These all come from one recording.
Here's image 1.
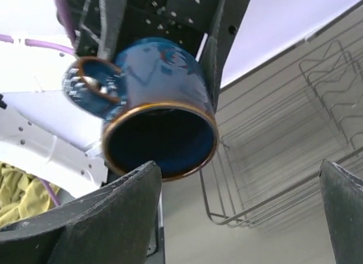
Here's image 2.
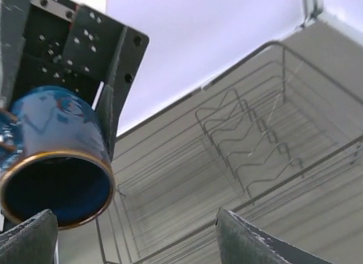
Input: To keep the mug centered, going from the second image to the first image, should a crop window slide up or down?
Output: up
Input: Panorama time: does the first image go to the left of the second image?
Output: yes
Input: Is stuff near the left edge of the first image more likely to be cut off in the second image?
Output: yes
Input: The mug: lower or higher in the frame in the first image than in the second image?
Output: higher
